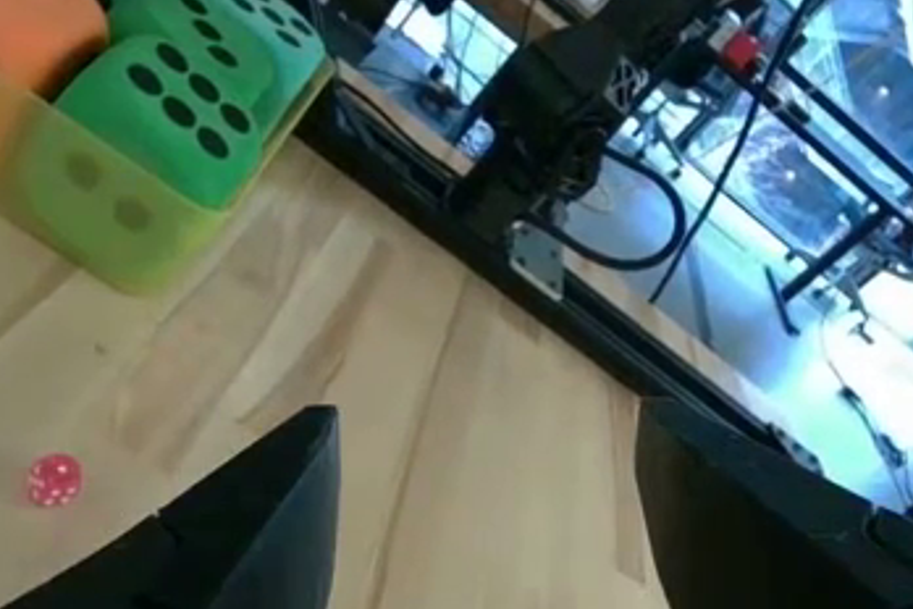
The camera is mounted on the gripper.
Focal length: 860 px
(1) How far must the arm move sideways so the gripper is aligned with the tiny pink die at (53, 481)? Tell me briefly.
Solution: Estimate: 14.1 centimetres to the left.
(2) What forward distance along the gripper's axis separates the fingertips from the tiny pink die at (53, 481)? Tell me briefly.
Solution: Close to 16.1 centimetres.
